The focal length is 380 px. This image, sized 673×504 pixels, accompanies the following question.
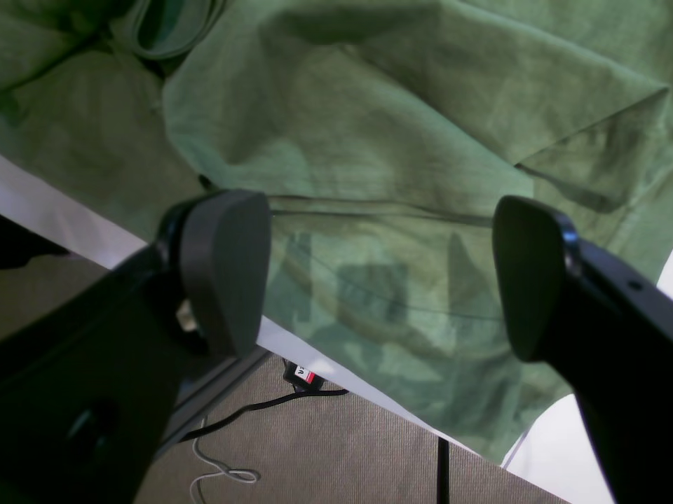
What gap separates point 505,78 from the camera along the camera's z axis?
6.60 inches

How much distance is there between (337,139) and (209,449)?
4.030 ft

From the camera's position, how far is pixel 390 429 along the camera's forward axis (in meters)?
1.021

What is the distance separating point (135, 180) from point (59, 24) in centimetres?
9.0

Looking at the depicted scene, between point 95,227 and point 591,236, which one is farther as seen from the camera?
point 95,227

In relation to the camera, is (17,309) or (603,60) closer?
(603,60)

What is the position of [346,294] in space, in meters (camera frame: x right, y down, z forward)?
(0.006, 0.023, 0.209)

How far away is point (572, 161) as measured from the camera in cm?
17.0

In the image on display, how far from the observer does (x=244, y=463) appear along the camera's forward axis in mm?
1150

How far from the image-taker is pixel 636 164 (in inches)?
6.36

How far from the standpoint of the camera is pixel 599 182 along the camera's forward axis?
16.7cm

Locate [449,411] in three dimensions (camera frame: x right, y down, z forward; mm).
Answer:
(61, 87, 202)

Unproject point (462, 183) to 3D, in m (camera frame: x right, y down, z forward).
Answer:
(0.059, -0.032, 0.175)

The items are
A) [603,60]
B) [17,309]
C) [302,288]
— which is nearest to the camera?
[603,60]

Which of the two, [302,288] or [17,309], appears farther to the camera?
[17,309]

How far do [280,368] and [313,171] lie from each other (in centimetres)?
95.0

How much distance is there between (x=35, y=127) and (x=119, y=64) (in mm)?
68

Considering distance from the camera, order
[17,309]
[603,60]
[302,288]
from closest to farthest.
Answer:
[603,60]
[302,288]
[17,309]

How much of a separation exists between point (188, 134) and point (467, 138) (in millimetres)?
137

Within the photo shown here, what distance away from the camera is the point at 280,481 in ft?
3.706

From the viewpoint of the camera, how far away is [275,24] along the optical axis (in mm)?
181

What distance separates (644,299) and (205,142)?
7.58 inches

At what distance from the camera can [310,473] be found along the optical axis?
1.102m
